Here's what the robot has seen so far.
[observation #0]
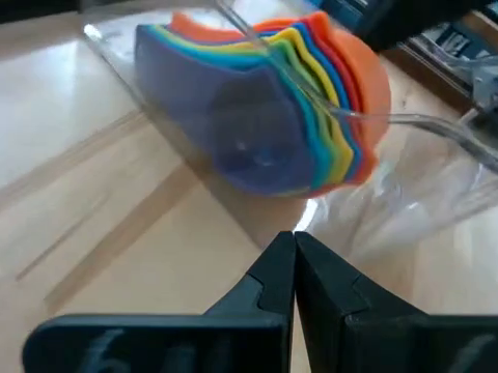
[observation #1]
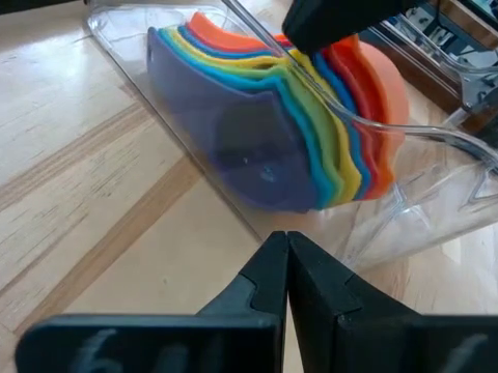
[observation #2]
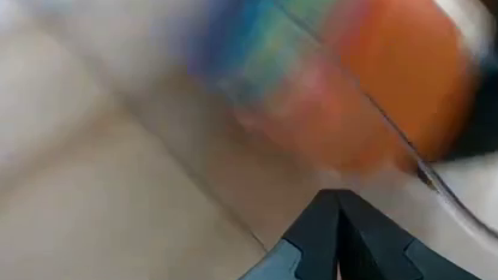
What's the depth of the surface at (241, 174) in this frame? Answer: 6.6 inches
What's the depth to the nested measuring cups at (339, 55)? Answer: 5.0 inches
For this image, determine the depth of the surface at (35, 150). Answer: 5.5 inches
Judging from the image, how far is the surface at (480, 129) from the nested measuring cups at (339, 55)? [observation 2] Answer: 2.4 inches
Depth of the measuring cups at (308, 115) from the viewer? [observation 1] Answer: 5.3 inches
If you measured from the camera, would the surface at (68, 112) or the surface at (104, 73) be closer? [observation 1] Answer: The surface at (68, 112)
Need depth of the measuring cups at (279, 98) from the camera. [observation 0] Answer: 5.5 inches
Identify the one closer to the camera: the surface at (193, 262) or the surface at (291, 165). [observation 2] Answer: The surface at (193, 262)
